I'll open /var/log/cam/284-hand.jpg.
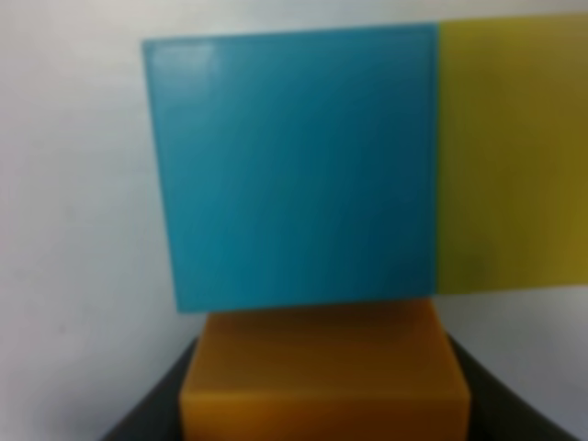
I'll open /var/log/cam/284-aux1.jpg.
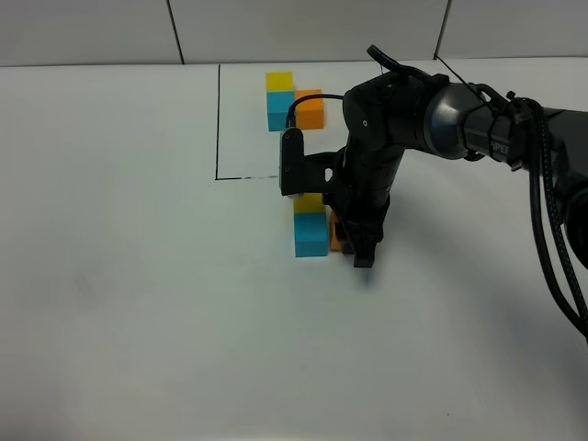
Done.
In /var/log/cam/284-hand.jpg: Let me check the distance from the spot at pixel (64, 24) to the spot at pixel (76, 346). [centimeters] 7.2
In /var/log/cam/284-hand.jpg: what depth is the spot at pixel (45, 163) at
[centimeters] 11.9
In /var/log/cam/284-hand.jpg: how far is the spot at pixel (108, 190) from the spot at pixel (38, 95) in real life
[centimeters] 2.3
